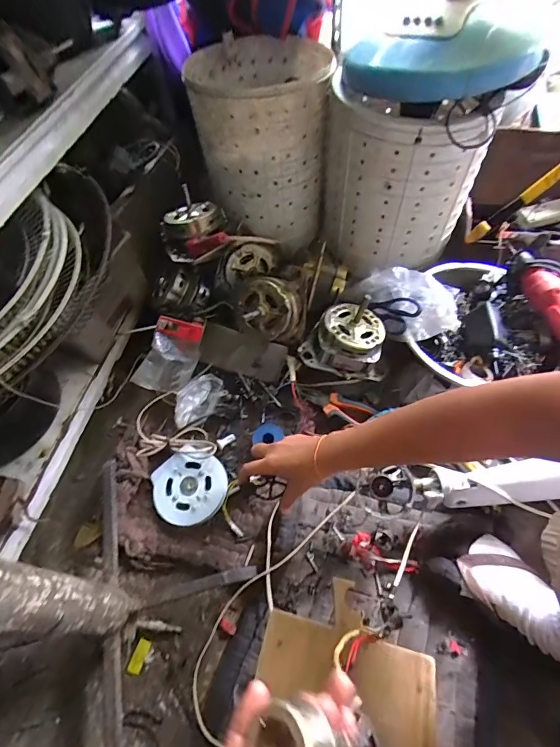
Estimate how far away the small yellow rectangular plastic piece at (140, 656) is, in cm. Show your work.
Edge pixels: (148, 639), (130, 675)
True span ≈ 5.7 cm
Apparent span = √((148 - 130)² + (675 - 639)²) = 40 px
Focal length ≈ 390 px
Depth = focal length · true span / apparent span = 390 · 5.7 / 40 = 55.6 cm
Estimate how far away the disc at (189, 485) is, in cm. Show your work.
Edge pixels: (150, 481), (228, 481)
True span ≈ 13.1 cm
Apparent span = 228 - 150 = 78 px
Depth = focal length · true span / apparent span = 390 · 13.1 / 78 = 65.5 cm
